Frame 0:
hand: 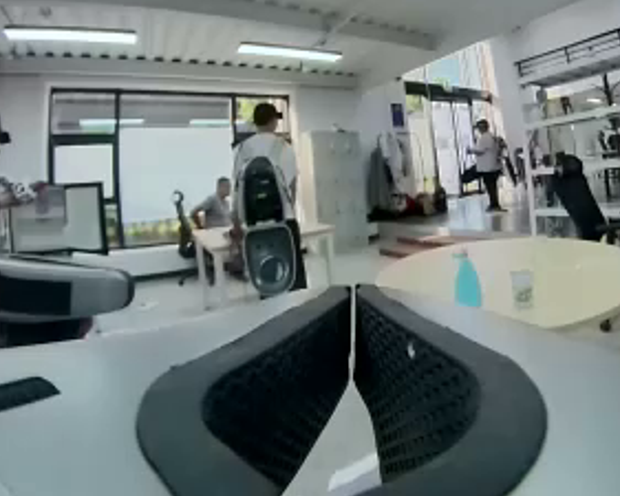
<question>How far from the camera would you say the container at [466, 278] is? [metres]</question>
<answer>0.94 m</answer>
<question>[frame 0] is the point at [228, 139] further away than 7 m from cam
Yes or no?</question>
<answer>no</answer>
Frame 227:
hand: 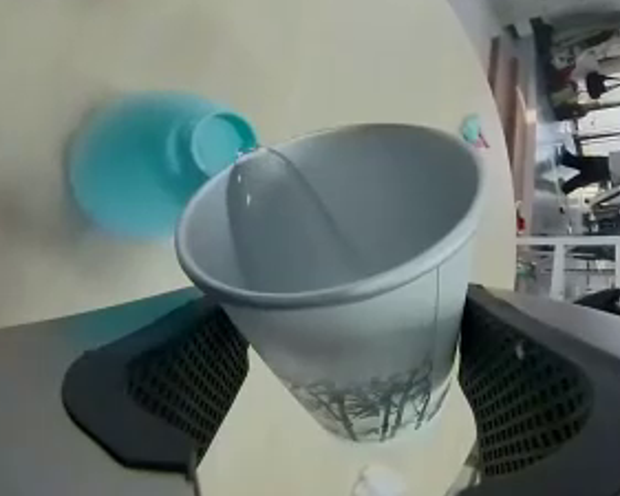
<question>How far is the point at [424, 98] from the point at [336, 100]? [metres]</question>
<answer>0.19 m</answer>
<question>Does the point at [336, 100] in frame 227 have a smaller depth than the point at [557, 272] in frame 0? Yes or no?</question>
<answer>yes</answer>
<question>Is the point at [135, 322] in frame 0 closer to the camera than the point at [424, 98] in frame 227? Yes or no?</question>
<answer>no</answer>
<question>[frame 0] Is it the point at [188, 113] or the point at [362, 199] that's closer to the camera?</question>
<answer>the point at [188, 113]</answer>
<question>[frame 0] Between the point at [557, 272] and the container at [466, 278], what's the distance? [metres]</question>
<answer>0.42 m</answer>
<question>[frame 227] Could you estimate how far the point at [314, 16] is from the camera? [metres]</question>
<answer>0.28 m</answer>
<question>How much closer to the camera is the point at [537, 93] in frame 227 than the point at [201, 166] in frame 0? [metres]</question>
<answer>1.65 m</answer>
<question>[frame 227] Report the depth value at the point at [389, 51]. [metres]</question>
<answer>0.37 m</answer>
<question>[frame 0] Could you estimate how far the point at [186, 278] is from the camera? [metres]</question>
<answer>4.31 m</answer>
